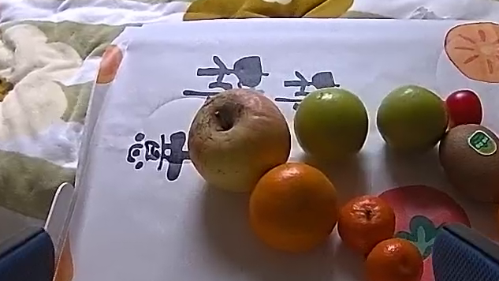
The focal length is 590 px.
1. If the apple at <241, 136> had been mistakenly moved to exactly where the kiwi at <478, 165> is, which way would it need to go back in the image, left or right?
Left.
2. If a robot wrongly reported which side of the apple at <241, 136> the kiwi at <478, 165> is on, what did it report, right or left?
Left.
